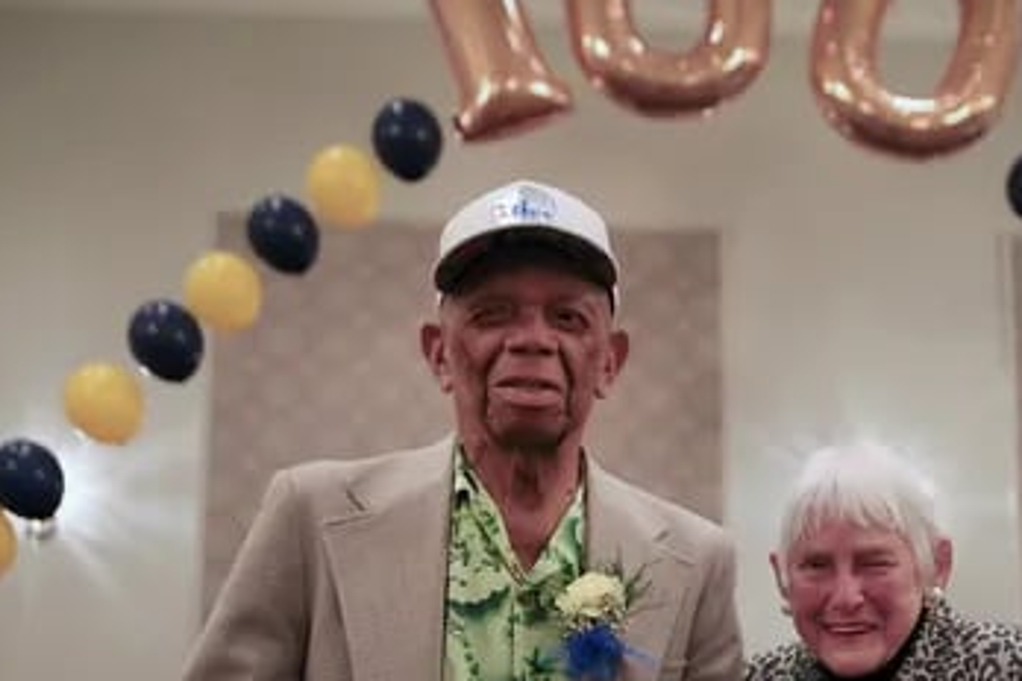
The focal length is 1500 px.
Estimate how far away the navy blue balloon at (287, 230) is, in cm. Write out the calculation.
Endpoints: (282, 194), (282, 274)
Real span ~ 28.0 cm
Span in the image = 274 - 194 = 80 px
Distance = focal length * real span / span in the image = 1500 * 28.0 / 80 = 525.0 cm
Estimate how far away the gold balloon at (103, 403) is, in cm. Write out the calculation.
Endpoints: (104, 361), (105, 444)
Real span ~ 29.1 cm
Span in the image = sqrt((105 - 104)**2 + (444 - 361)**2) = 83 px
Distance = focal length * real span / span in the image = 1500 * 29.1 / 83 = 525.9 cm
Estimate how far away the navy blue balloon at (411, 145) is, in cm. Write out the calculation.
Endpoints: (407, 97), (407, 184)
Real span ~ 31.0 cm
Span in the image = 184 - 97 = 87 px
Distance = focal length * real span / span in the image = 1500 * 31.0 / 87 = 534.5 cm
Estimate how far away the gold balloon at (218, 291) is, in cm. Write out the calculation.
Endpoints: (222, 250), (222, 332)
Real span ~ 29.7 cm
Span in the image = 332 - 250 = 82 px
Distance = focal length * real span / span in the image = 1500 * 29.7 / 82 = 543.3 cm
